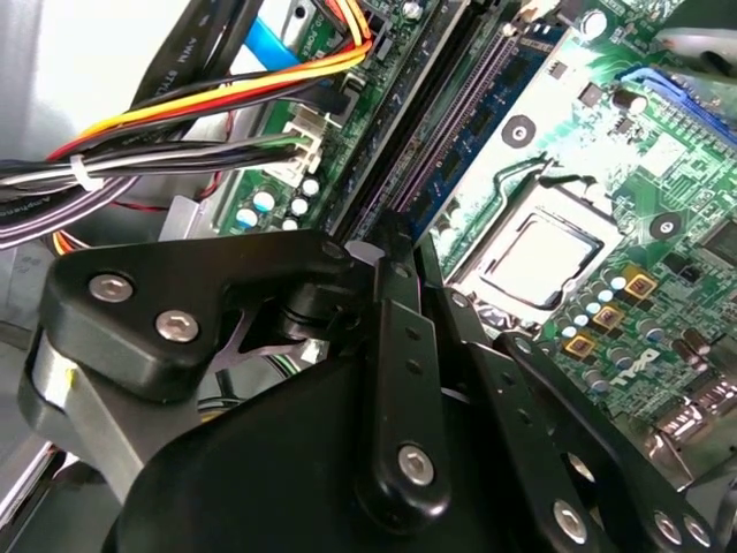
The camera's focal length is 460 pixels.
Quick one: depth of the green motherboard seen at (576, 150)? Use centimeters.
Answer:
16.4 cm or so.
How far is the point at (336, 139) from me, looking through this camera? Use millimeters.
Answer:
The point at (336, 139) sits about 160 mm away.
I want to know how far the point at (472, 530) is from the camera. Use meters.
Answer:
0.068 m or so.
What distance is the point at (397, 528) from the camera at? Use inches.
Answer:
Maybe 2.4 in.
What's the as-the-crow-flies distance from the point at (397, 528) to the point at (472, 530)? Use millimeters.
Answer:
Around 14 mm, point to point.
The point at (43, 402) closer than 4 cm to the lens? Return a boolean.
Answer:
False
